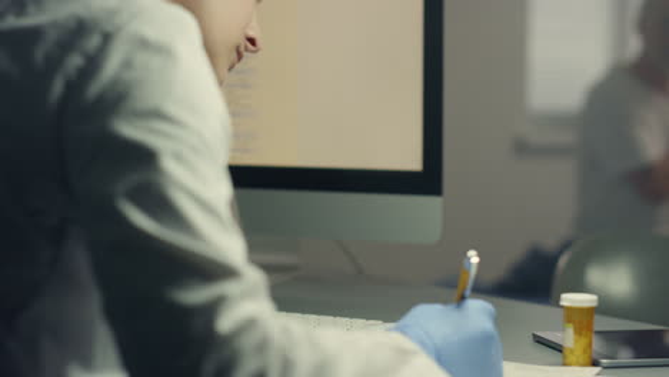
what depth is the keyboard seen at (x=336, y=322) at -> Approx. 1723 mm.
